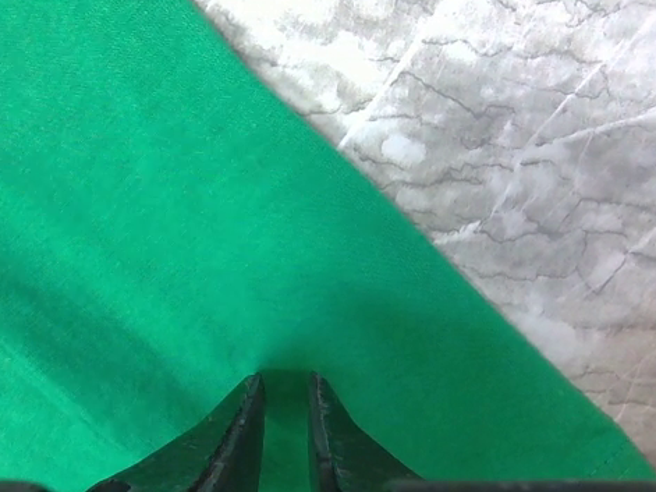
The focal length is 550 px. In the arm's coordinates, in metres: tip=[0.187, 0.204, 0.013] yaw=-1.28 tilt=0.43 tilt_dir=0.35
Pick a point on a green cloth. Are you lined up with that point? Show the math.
Green cloth: pixel (99, 230)
Going straight down, the gripper lands at: (285, 382)
Gap right in the picture ≈ -0.044 m
Gap up in the picture ≈ 0.044 m
Picture right, in the arm's axes = (cos(yaw), sin(yaw)) = (cos(-1.28), sin(-1.28)) = (0.287, -0.958)
Picture up, in the arm's axes = (-sin(yaw), cos(yaw)) = (0.958, 0.287)
Move = gap right · picture right + gap up · picture up = -0.044 · (0.287, -0.958) + 0.044 · (0.958, 0.287) = (0.030, 0.055) m
Goal = tip + move = (0.187, 0.204) + (0.030, 0.055) = (0.217, 0.259) m
Length of the move = √(0.030² + 0.055²) = 0.063 m
Lined up (within 0.02 m)? 0.063 ≥ 0.02, so no
